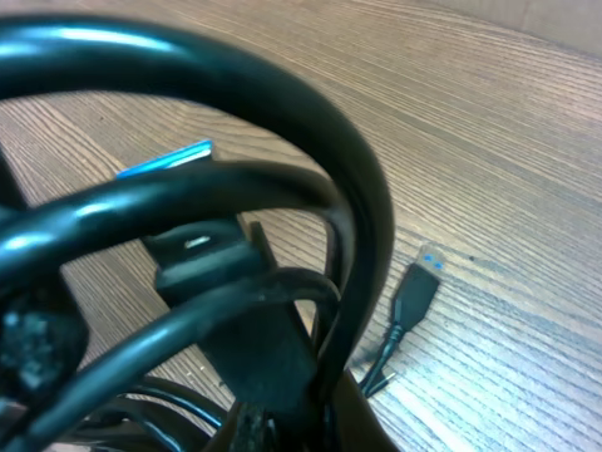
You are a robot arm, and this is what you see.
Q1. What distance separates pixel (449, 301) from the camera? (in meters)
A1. It's 0.302 meters away.

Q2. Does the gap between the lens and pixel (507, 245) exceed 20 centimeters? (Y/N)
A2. Y

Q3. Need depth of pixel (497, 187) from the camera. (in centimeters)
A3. Roughly 34.0 centimeters.

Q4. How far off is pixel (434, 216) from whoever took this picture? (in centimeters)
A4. Looks like 33.8 centimeters.

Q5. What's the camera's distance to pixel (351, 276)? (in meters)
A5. It's 0.067 meters away.

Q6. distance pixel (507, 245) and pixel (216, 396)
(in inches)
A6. About 9.9 inches apart.

